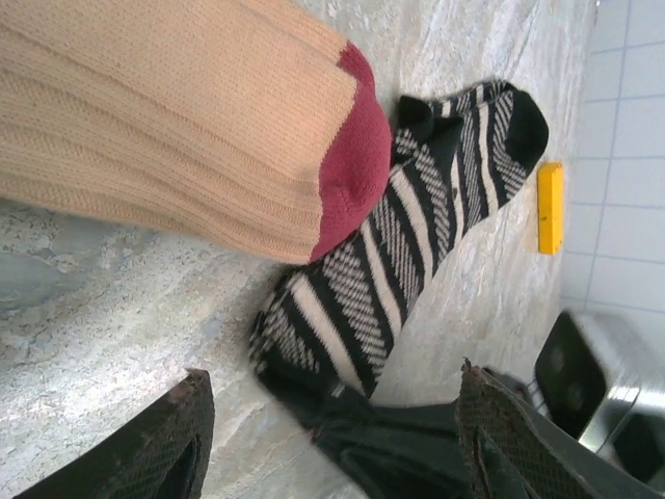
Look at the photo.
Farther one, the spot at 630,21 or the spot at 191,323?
spot at 630,21
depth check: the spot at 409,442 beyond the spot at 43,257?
yes
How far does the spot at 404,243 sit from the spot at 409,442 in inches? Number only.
3.6
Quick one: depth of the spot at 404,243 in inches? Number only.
8.2
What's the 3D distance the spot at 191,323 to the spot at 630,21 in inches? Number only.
26.8
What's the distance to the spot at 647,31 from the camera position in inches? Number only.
20.6
